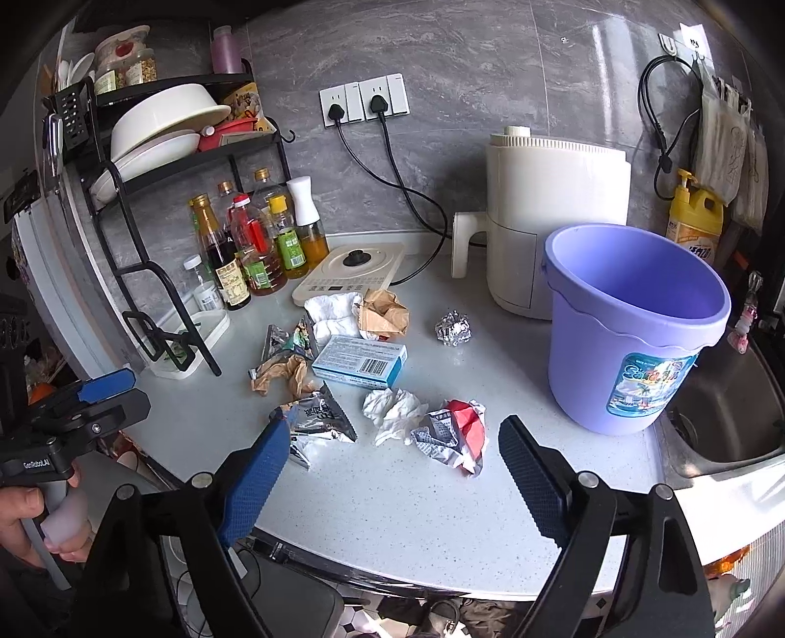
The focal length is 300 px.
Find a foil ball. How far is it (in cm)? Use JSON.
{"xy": [453, 328], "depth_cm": 37.2}
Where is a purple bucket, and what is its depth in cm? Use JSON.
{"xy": [633, 334], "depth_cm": 15.4}
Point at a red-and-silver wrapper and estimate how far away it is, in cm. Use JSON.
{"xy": [455, 432], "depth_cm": 24.5}
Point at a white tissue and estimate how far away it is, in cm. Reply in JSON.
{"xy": [392, 411], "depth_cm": 30.7}
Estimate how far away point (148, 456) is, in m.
0.306
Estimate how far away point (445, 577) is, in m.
0.183
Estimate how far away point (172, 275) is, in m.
0.509
